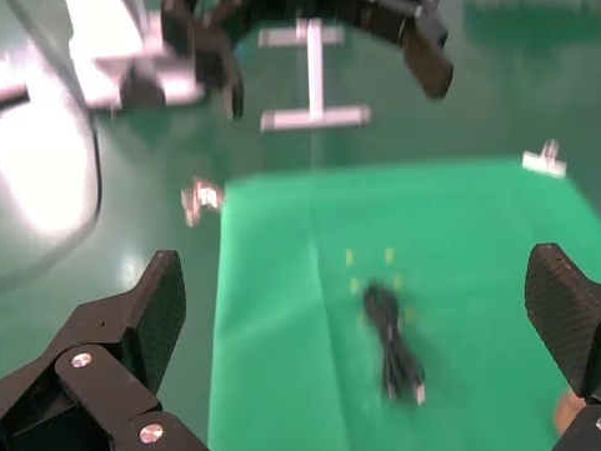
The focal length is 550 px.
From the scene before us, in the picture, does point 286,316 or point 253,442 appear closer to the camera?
point 253,442

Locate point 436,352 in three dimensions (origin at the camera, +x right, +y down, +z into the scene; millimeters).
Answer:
(151, 141, 595)

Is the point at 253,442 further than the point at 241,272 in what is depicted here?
No

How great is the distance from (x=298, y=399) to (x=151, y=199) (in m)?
0.44

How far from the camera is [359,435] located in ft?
1.72

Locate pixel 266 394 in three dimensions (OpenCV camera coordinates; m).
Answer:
(-0.034, 0.174, 0.561)

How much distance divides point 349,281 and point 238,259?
0.488ft

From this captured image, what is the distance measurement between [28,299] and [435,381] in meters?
0.52

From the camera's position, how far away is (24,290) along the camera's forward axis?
72.4 centimetres

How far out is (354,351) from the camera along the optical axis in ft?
1.97

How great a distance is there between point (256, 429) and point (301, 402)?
0.05 metres

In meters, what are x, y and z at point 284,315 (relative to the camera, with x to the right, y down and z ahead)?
(-0.019, 0.106, 0.640)

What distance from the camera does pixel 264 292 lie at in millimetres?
666

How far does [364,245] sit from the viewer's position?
2.389 feet

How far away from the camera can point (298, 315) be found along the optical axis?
640 millimetres

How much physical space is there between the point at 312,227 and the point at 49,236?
0.39 metres

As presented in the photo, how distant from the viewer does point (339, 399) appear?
21.87 inches

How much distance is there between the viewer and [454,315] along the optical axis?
0.64m

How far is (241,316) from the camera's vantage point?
0.64m

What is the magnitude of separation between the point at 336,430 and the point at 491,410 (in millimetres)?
160
